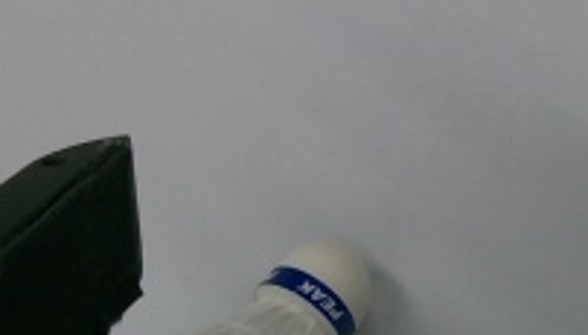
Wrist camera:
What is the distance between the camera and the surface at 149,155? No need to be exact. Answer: The surface at 149,155 has a depth from the camera of 8 in.
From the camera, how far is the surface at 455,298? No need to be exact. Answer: The surface at 455,298 sits 6 in from the camera.
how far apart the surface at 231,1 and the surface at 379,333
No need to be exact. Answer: Straight-line distance, the surface at 231,1 to the surface at 379,333: 5 in.
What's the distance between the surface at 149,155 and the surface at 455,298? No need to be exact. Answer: The segment joining the surface at 149,155 and the surface at 455,298 has a length of 4 in.
